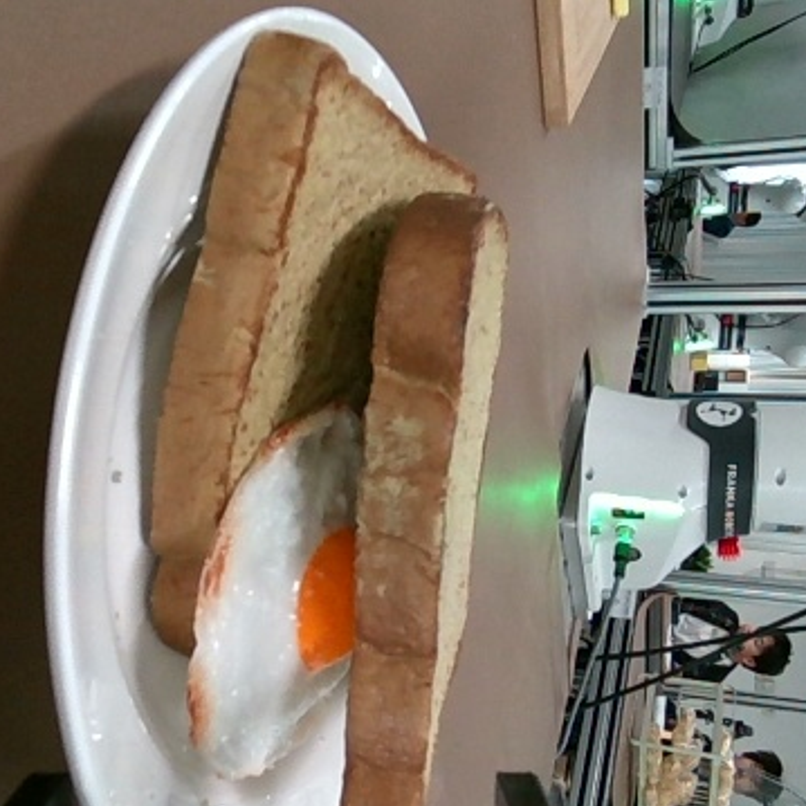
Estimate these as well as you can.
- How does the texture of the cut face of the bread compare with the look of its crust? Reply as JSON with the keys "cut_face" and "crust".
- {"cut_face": "pale and porous, with tiny holes", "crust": "brown, smoother and slightly wrinkled"}
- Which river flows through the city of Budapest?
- The Danube
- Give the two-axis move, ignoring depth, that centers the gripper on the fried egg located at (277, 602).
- left by 0.3 centimetres, up by 3.1 centimetres
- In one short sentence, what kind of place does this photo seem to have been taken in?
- It looks like a robotics lab or workshop, with robot equipment and metal frames around a brownish tabletop.
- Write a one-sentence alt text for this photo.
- A fried egg sits between two thick pieces of bread on a white dish, with a white robot base behind it, in a photo turned on its side.
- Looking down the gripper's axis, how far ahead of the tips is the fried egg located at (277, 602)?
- 3.2 centimetres
